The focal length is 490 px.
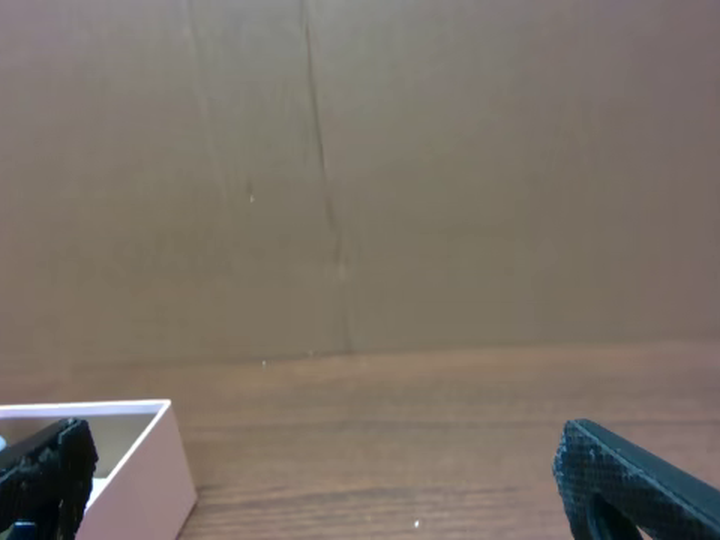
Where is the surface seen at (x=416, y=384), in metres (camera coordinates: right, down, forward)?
(0.064, 0.135, 0.580)

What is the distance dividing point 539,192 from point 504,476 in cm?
32.0

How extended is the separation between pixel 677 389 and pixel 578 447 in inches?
20.45

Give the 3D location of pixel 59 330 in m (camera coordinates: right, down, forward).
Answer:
(-0.468, 0.095, 0.716)

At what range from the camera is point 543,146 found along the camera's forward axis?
566 mm

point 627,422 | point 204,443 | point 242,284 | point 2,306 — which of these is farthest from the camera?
point 2,306

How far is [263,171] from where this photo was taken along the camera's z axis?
1.992 ft

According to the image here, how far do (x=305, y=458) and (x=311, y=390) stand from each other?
127mm

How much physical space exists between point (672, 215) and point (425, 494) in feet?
1.379

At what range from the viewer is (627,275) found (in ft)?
1.975

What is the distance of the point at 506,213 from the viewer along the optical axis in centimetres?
59.4

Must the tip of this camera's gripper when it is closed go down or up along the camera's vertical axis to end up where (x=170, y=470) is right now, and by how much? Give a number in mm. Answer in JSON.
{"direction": "down", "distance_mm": 127}

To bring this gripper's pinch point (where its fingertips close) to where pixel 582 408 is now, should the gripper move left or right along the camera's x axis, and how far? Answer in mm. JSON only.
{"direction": "right", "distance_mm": 229}

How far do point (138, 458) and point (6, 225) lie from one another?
1.727 ft

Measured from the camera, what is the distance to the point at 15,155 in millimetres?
632

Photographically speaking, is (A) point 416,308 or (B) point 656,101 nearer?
(B) point 656,101

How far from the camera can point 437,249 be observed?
0.617 meters

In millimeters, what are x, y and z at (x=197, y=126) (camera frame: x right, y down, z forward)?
(-206, -181, 597)

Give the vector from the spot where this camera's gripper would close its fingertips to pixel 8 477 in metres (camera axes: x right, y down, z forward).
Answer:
(-0.043, -0.004, -0.027)

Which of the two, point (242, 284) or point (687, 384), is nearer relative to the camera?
point (687, 384)

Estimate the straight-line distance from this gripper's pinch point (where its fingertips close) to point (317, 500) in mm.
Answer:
363

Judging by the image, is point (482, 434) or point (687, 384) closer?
point (482, 434)

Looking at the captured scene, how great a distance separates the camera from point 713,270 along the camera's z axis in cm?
59.0

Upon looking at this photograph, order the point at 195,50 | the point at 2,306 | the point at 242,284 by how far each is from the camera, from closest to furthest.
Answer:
the point at 195,50 → the point at 242,284 → the point at 2,306

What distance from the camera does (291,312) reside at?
66.5 cm

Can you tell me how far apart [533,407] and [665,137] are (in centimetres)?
32.4

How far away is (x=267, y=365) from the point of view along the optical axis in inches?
26.50
